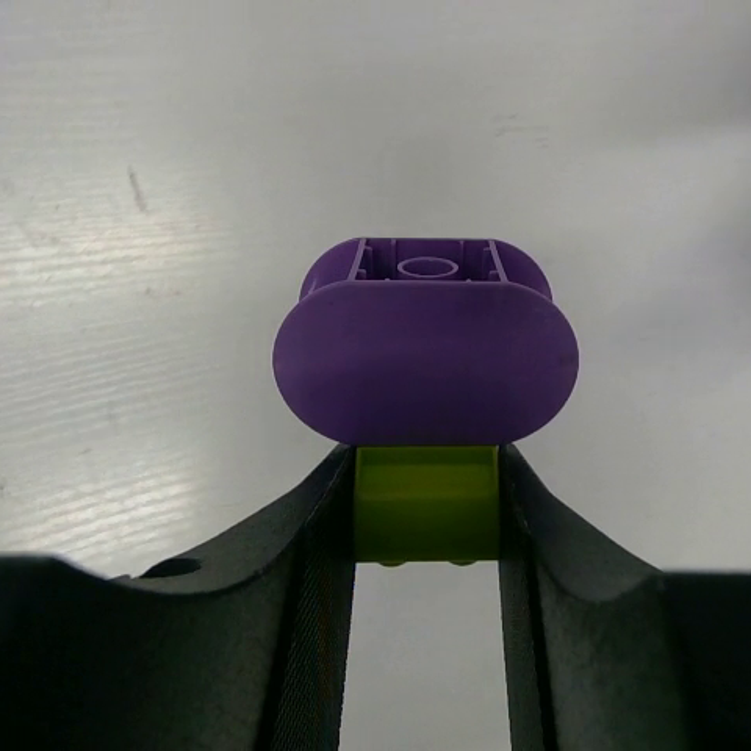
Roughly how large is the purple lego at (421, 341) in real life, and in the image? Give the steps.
Real size: about 6.2 cm
Endpoints: (276, 341), (574, 341)
Size in the image = 574 - 276 = 298 px
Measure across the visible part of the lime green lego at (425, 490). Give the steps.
Real size: about 2.5 cm
Endpoints: (425, 448), (427, 561)
Size in the image = sqrt((427 - 425)^2 + (561 - 448)^2) = 113 px
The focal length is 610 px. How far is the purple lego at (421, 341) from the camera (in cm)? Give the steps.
Distance = focal length * real size / size in the image = 610 * 6.2 / 298 = 12.7 cm
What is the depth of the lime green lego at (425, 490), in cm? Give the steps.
Distance = focal length * real size / size in the image = 610 * 2.5 / 113 = 13.5 cm
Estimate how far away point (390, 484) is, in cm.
13.4
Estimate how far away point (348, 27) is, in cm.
26.2
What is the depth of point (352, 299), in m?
0.123
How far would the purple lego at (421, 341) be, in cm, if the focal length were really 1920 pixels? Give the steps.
Distance = focal length * real size / size in the image = 1920 * 6.2 / 298 = 39.9 cm
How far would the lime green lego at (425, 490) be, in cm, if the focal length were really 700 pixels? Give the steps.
Distance = focal length * real size / size in the image = 700 * 2.5 / 113 = 15.5 cm
